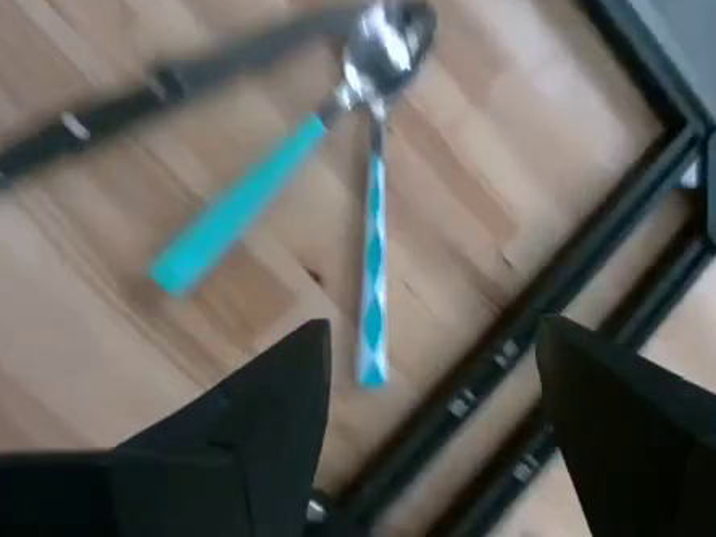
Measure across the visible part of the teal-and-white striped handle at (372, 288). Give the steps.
True span ≈ 13.3 cm
Edges: (372, 134), (372, 387)
Span in the image = 387 - 134 = 253 px
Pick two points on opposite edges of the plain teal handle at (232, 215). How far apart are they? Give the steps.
True span ≈ 10.9 cm
Edges: (162, 285), (323, 125)
Span in the image = √((323 - 162)² + (285 - 125)²) = 227 px
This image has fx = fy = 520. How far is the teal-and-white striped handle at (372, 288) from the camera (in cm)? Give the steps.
Distance = focal length × true span / span in the image = 520 × 13.3 / 253 = 27.3 cm
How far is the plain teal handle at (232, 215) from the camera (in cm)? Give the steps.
Distance = focal length × true span / span in the image = 520 × 10.9 / 227 = 25.0 cm
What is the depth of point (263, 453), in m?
0.063
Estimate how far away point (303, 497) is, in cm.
8.3
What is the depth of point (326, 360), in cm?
9.5
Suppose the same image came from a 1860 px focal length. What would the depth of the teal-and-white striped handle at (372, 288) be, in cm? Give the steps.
Distance = focal length × true span / span in the image = 1860 × 13.3 / 253 = 97.8 cm
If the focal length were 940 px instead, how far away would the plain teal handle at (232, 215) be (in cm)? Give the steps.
Distance = focal length × true span / span in the image = 940 × 10.9 / 227 = 45.1 cm
